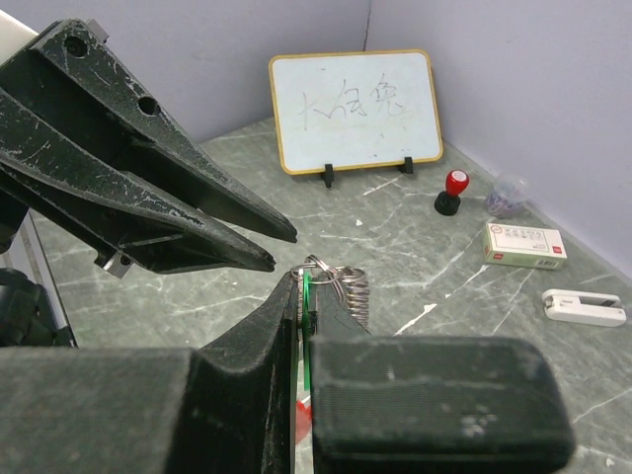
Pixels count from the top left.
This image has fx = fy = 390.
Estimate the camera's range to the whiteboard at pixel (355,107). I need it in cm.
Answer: 69.4cm.
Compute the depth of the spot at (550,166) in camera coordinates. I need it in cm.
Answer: 64.3cm.
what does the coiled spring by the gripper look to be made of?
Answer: Metal wire
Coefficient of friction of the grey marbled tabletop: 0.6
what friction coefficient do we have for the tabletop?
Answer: The tabletop's friction coefficient is 0.6.
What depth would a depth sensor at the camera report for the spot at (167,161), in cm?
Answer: 16.6cm.
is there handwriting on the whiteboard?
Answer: Yes, there are handwritten characters on it.
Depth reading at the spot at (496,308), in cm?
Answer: 55.5cm.
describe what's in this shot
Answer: Black gripper parts are in the foreground over a grey marble-patterned surface, with a small whiteboard, a red and black stamp-like object, a clear container, a small box and a white handled item further back.
